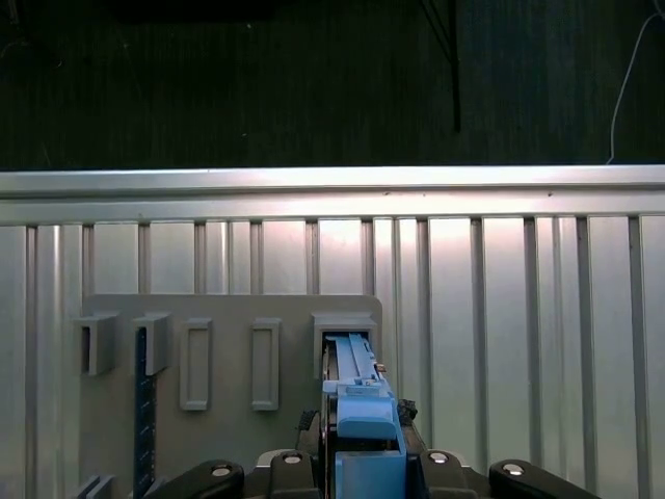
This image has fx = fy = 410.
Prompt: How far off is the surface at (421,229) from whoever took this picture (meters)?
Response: 0.298m

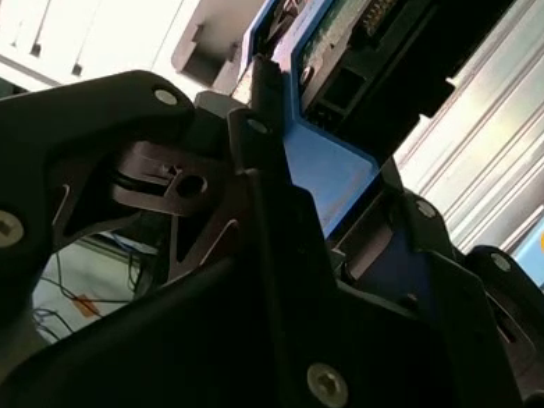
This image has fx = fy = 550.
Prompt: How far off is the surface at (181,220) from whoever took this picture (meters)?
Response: 0.113m

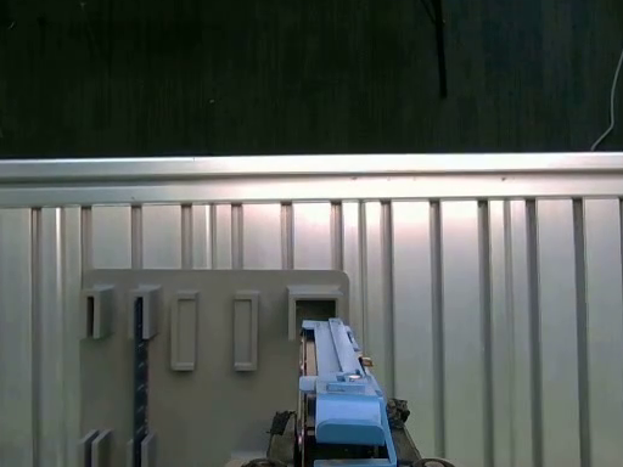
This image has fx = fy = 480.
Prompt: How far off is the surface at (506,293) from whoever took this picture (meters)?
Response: 0.389m

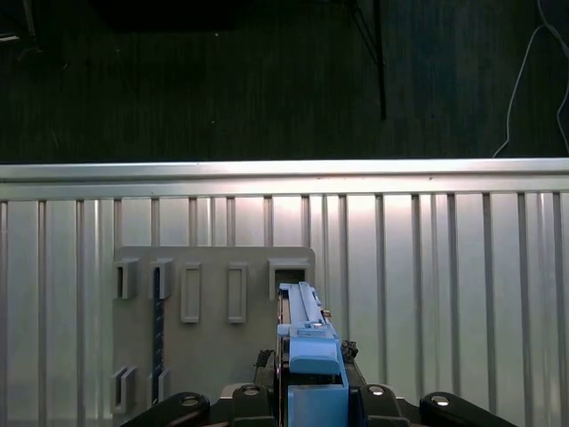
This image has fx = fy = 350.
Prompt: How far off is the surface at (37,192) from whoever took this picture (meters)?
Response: 0.365m

